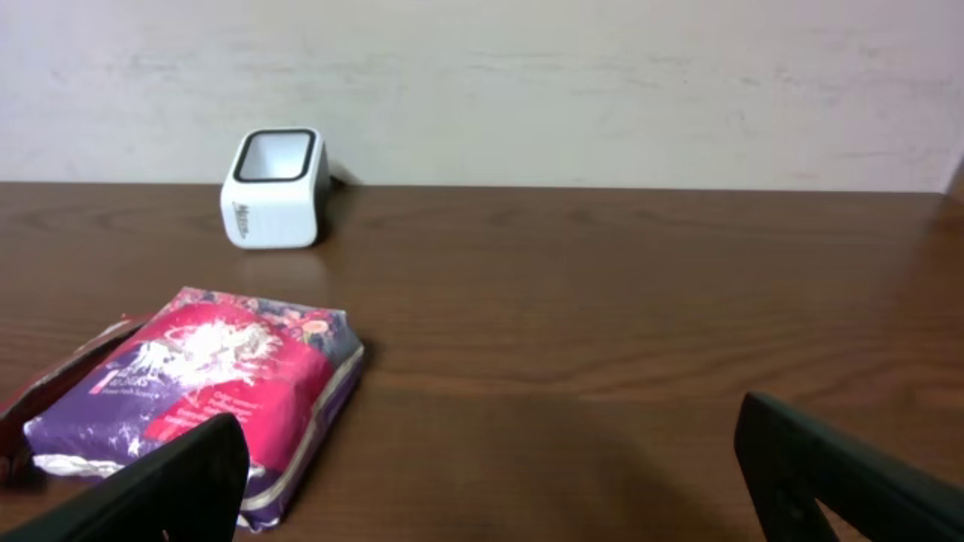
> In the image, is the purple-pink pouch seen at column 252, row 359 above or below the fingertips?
above
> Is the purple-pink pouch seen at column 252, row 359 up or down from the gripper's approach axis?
down
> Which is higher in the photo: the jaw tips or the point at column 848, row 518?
the jaw tips
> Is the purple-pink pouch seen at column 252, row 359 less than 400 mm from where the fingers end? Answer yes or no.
yes
